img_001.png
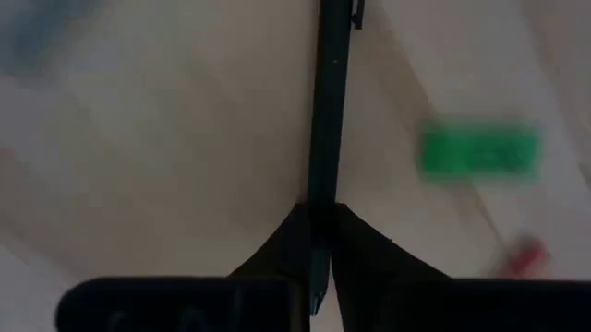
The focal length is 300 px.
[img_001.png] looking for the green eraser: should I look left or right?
right
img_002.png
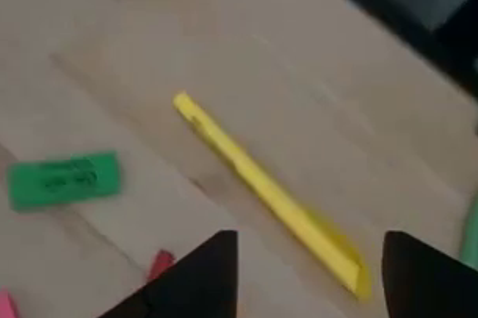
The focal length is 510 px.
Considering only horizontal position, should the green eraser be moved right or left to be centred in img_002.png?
right
